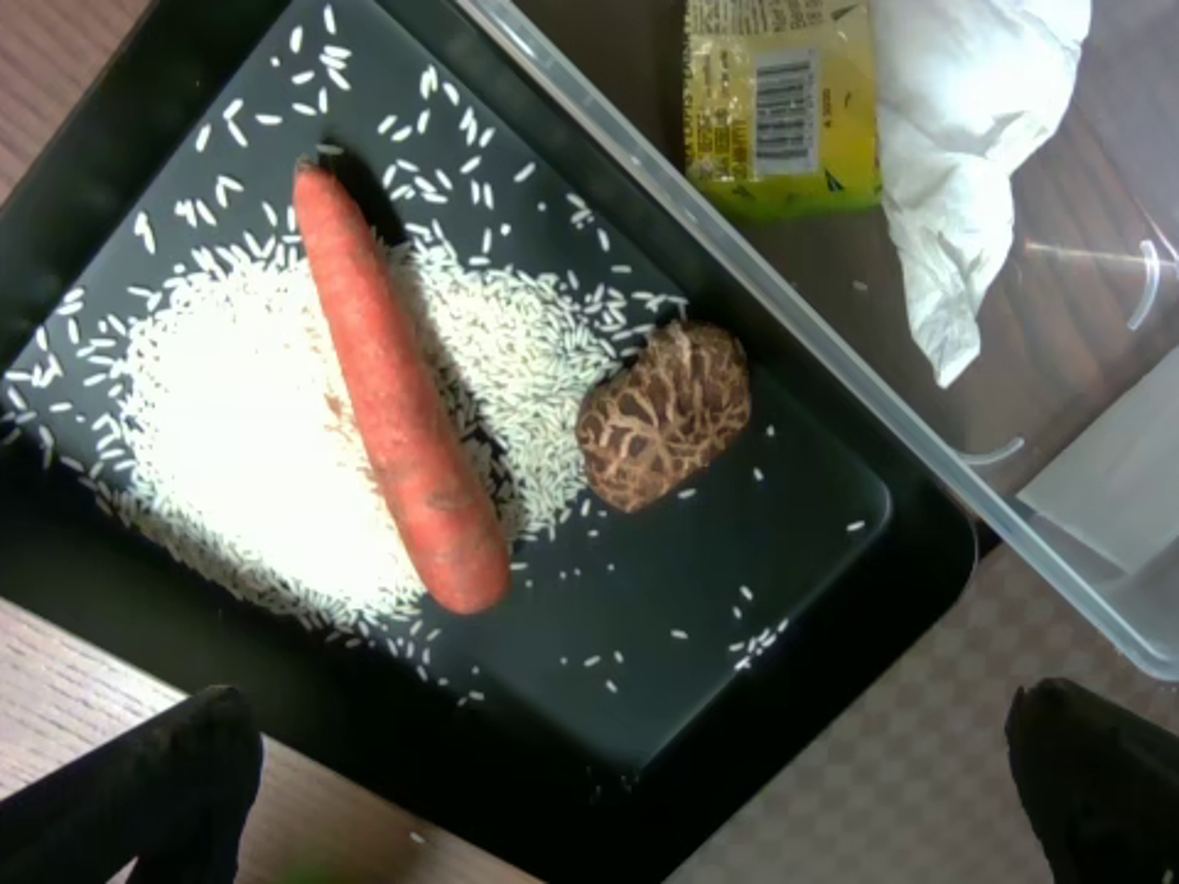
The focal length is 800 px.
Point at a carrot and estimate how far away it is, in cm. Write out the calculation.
Location: (399, 391)
Opposite edges: (298, 173), (482, 607)
Apparent size = sqrt((482 - 298)**2 + (607 - 173)**2) = 471 px
Actual size ~ 13.2 cm
Depth = focal length * actual size / apparent size = 800 * 13.2 / 471 = 22.4 cm
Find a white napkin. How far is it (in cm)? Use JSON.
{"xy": [964, 124], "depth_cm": 22.5}
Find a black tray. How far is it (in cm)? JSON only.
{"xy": [831, 531], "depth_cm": 29.1}
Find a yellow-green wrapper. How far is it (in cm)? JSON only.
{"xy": [779, 99], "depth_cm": 20.9}
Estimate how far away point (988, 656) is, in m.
0.327
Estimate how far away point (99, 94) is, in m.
0.168
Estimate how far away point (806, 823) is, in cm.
34.0
